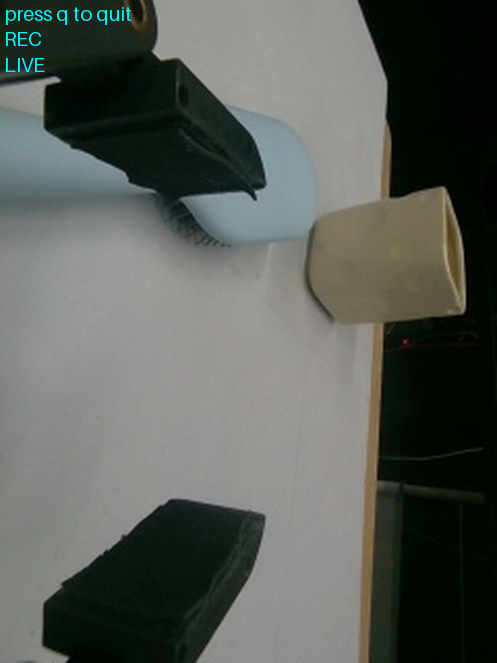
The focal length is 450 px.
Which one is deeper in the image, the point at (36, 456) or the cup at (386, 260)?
the cup at (386, 260)
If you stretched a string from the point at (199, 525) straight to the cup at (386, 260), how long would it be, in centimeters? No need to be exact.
about 27 cm
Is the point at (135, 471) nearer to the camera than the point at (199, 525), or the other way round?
the point at (199, 525)
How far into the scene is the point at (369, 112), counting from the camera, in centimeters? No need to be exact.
about 57 cm
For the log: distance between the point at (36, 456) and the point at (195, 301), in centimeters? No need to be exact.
about 11 cm
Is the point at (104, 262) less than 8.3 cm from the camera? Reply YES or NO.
NO
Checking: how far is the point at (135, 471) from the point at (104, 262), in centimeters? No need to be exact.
about 9 cm
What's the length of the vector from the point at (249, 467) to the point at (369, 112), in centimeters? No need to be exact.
about 49 cm
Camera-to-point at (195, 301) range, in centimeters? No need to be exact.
about 24 cm
